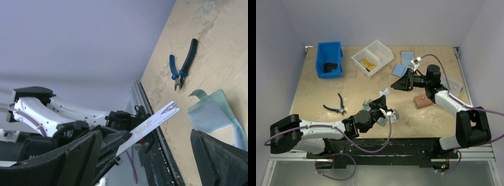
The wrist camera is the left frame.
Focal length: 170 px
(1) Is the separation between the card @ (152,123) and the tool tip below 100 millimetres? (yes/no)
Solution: Yes
